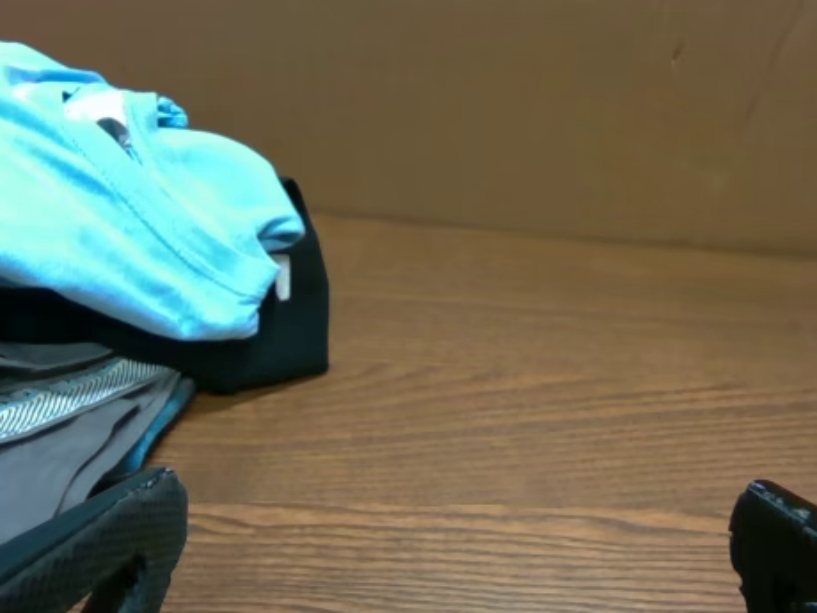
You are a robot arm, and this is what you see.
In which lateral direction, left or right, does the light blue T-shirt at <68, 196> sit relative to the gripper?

Left.

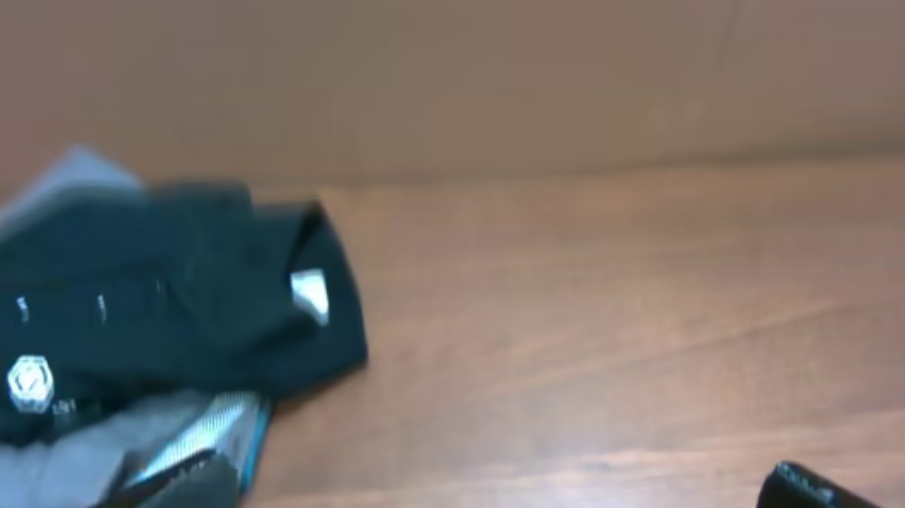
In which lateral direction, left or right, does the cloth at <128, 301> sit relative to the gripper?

Left.

